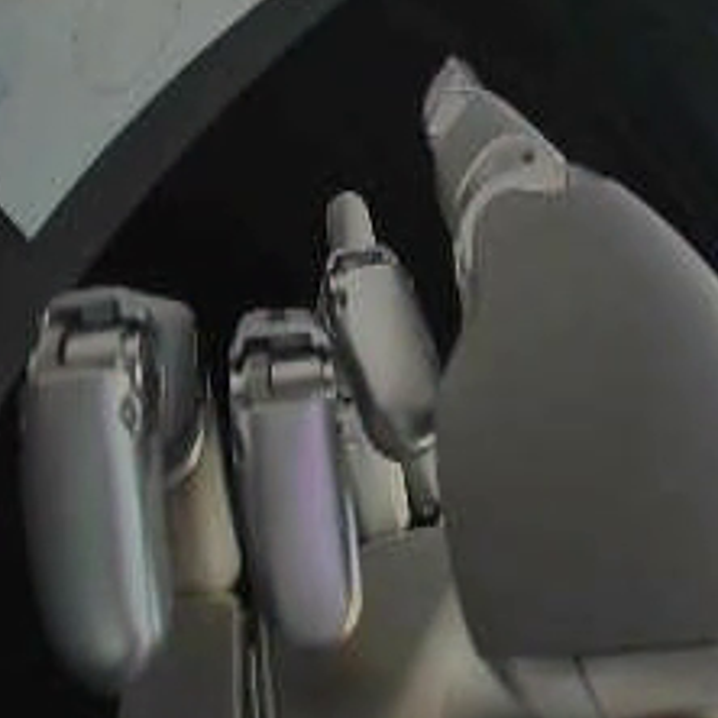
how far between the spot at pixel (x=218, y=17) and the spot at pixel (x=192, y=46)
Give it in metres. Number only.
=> 0.023
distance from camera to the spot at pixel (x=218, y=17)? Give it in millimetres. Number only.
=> 239
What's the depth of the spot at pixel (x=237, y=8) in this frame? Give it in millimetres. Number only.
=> 247
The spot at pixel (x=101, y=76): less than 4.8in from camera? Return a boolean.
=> false
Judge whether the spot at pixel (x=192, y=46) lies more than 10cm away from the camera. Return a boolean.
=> true
